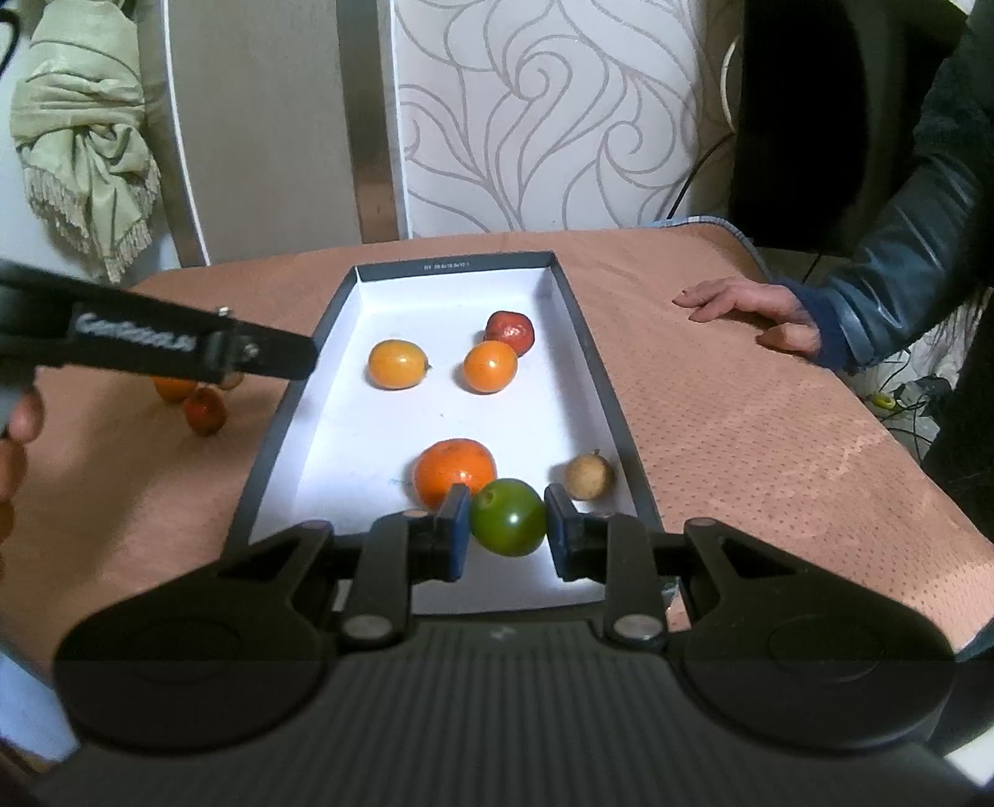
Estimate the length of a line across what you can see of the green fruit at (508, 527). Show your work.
Physical span ≈ 2.4 cm
Edge pixels: (508, 478), (508, 557)
Span in pixels = 557 - 478 = 79 px
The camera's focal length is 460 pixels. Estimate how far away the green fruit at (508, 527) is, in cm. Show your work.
Depth = focal length × physical span / span in pixels = 460 × 2.4 / 79 = 14.0 cm
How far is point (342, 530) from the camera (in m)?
0.211
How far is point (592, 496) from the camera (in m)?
0.214
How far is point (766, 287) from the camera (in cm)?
34.6
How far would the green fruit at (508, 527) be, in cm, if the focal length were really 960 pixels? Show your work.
Depth = focal length × physical span / span in pixels = 960 × 2.4 / 79 = 29.2 cm
